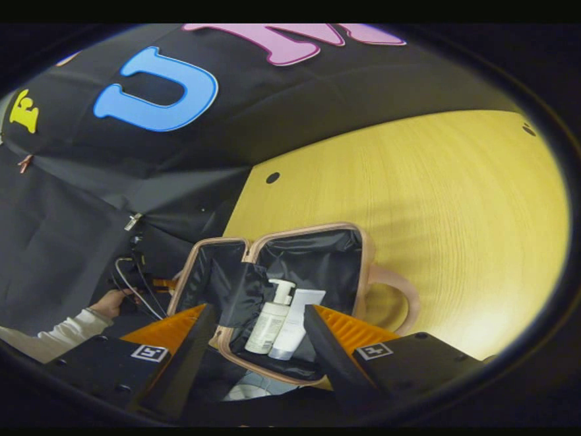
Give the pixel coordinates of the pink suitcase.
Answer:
(365, 252)

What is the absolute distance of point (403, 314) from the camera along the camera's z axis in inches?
8.60

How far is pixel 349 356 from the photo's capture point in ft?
0.23

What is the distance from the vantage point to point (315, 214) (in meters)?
0.42

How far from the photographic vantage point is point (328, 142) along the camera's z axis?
0.51 m

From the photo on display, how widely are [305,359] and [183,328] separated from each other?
0.24 m

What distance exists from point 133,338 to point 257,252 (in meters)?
0.27

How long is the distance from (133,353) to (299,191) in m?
0.46

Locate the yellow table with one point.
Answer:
[423,186]

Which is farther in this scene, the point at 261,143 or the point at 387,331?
the point at 261,143

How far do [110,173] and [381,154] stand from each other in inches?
30.33

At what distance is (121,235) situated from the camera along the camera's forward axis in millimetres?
568

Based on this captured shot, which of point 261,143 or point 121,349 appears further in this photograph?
point 261,143

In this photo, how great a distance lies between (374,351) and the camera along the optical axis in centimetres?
6.5

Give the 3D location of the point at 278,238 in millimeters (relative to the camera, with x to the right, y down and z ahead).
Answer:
(-19, 38, 327)

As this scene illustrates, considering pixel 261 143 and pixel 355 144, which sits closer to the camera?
pixel 355 144

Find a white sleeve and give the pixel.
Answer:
[73, 324]

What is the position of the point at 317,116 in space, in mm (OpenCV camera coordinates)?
(87, -306, 454)

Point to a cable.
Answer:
(147, 305)

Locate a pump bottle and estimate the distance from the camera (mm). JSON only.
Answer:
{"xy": [270, 318], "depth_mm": 275}

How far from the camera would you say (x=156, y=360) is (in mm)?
45

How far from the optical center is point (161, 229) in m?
0.69
